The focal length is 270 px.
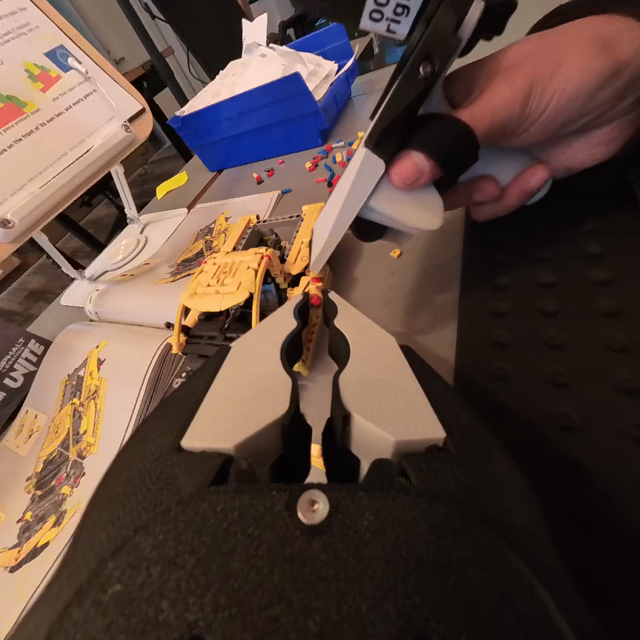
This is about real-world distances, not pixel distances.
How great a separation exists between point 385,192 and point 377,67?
0.642 m

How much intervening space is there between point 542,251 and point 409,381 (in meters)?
0.167

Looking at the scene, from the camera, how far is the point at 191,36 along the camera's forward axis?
976 mm

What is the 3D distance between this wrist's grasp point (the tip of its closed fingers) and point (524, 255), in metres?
0.145

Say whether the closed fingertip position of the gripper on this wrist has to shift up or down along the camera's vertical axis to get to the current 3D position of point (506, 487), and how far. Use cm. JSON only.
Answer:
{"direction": "down", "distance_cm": 5.0}

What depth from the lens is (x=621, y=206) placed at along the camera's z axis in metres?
0.172

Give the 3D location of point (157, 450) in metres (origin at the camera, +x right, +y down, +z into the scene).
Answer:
(-0.038, 0.030, 0.063)

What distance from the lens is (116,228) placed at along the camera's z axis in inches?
90.69

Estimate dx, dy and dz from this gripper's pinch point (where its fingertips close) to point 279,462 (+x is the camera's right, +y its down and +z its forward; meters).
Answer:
(-0.027, 0.110, 0.027)

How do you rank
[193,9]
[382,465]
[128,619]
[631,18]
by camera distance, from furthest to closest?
[193,9]
[631,18]
[382,465]
[128,619]

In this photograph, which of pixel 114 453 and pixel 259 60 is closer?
pixel 114 453

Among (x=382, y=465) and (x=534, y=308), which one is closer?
(x=382, y=465)

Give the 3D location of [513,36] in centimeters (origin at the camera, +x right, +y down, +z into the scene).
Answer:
(30.8, -45.0, 42.7)

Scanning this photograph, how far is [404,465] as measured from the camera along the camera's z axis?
0.199 ft

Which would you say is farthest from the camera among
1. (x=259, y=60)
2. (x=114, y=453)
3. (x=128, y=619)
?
(x=259, y=60)

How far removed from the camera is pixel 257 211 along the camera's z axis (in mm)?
392

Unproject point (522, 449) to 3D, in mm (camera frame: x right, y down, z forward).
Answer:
(96, 61, 127)

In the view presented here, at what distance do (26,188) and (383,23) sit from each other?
0.389m

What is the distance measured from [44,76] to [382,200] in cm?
46.6

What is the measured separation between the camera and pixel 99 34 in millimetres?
3128

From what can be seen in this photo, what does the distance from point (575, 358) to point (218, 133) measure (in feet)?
1.888

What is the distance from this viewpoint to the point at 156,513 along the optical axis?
0.052m

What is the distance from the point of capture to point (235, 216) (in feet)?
1.335

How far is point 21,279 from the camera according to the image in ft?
9.043

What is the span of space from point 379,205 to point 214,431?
12.6 cm

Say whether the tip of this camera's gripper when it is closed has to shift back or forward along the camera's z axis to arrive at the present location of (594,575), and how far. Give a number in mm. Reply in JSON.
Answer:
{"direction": "back", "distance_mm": 54}

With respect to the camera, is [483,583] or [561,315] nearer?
[483,583]
